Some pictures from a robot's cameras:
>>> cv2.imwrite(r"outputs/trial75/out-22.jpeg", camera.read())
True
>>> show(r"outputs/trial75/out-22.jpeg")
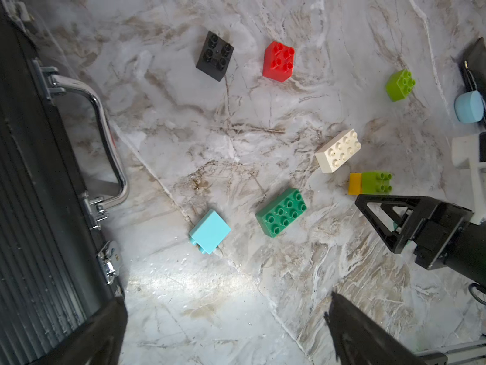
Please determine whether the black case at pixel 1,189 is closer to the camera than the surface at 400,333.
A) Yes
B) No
A)
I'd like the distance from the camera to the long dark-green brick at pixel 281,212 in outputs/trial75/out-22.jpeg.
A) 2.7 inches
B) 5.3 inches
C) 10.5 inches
C)
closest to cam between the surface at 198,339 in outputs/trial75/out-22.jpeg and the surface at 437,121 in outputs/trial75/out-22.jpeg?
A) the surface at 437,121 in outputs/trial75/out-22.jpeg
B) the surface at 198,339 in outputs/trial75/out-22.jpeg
B)
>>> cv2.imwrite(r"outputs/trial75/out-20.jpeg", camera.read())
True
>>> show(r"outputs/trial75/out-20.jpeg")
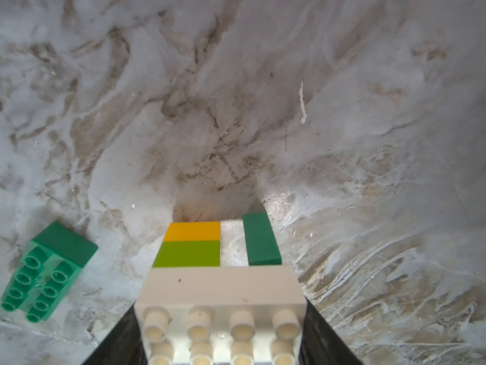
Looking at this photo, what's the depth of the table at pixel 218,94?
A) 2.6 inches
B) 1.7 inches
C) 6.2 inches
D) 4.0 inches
D)
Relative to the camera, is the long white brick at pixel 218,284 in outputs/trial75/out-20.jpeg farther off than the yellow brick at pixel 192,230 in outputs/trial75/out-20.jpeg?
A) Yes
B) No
B)
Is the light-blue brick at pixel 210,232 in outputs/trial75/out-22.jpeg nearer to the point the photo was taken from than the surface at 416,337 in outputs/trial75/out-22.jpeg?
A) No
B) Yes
B)
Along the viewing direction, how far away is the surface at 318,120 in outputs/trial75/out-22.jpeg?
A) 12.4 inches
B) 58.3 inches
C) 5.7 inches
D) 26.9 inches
A)
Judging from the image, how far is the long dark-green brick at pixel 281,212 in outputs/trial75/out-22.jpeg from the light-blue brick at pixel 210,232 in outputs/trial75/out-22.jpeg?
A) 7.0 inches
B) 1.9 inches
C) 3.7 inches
C)
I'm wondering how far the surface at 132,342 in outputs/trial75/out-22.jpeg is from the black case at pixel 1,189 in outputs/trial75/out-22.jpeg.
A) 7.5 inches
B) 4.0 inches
A)
